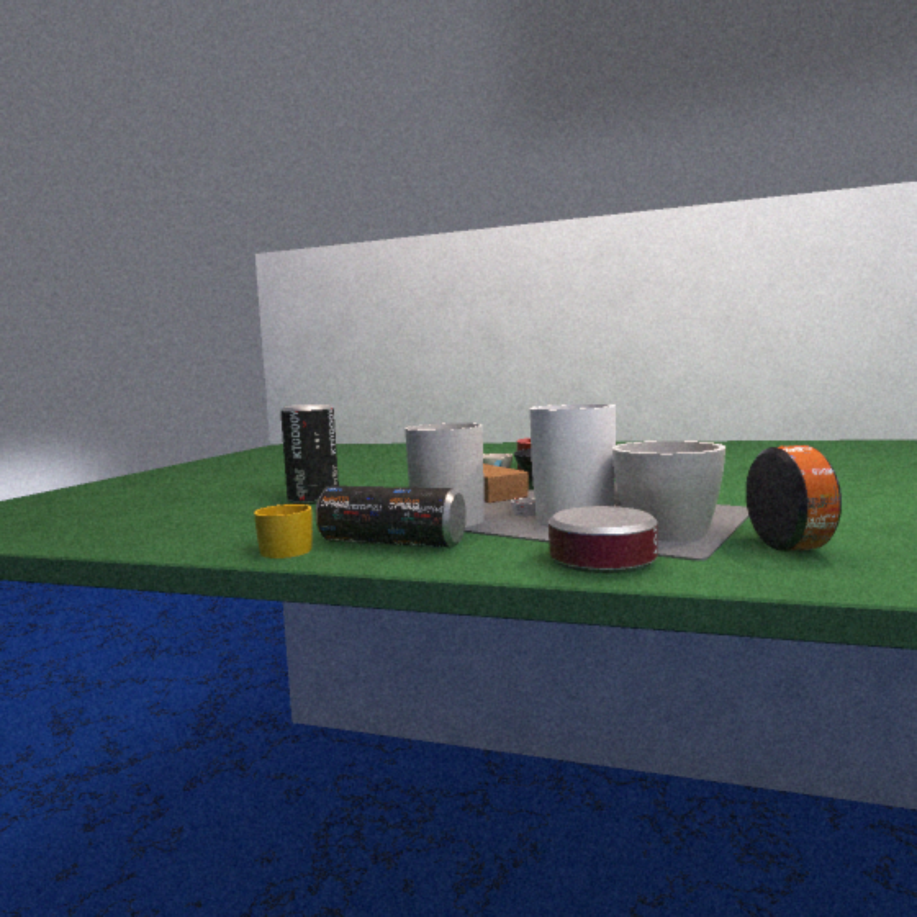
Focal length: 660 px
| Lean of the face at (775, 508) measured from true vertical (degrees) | 0 |
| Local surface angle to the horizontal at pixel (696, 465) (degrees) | 86 |
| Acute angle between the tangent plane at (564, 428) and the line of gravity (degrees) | 0 |
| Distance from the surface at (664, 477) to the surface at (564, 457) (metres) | 0.099 |
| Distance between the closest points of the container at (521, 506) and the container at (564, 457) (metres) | 0.007 |
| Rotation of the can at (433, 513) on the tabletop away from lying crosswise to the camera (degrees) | 20 |
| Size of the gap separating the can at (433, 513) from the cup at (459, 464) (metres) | 0.024 |
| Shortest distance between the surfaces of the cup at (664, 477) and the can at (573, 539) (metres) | 0.023 |
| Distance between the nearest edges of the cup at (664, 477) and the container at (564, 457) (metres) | 0.005 |
